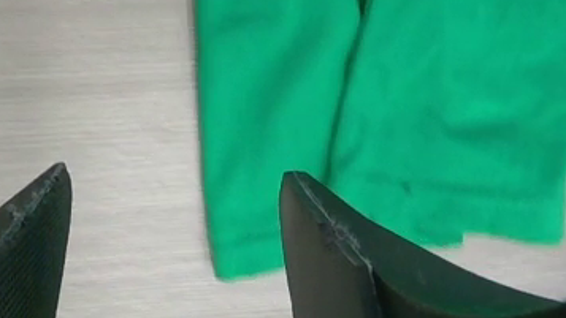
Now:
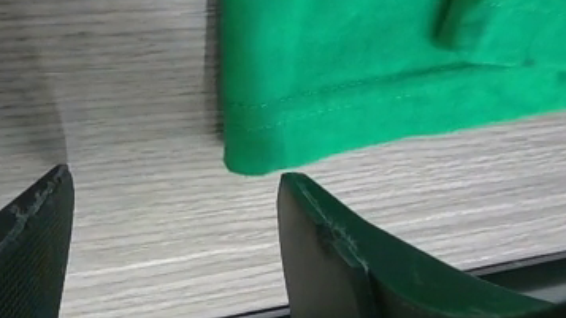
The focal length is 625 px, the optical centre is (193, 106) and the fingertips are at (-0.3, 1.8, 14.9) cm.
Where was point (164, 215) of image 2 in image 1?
[187, 306]
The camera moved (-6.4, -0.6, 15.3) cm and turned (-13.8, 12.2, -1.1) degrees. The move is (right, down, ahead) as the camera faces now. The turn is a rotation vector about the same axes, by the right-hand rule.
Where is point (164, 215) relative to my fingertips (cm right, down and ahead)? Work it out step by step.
Match in image 1: (187, 306)
Lens distortion: small
Corrected for the turn = (187, 306) rotated by (13.8, -12.2, 1.1) degrees = (52, 150)
Disparity in x = 52 - 164 = -112 px
Pixels from centre = 52 - 193 = -141 px
Depth = (focal length * move right - pixels from centre * move ahead) / disparity = (625 * (-6.4) - (-141) * 15.3) / (-112) = (-4000 - (-2157.3)) / (-112) = -1842.7 / (-112) = 16.5 cm
Right of the camera = (x - centre x) * depth / focal length = (164 - 193) * 16.5 / 625 = -0.8 cm
Down from the camera = (y - centre y) * depth / focal length = (215 - 106) * 16.5 / 625 = 2.9 cm
Offset = (right, down, depth) - fingertips = (-0.8, 2.9, 16.5) - (-0.3, 1.8, 14.9) = (-0.5, 1.1, 1.6) cm
Between the fingers? no
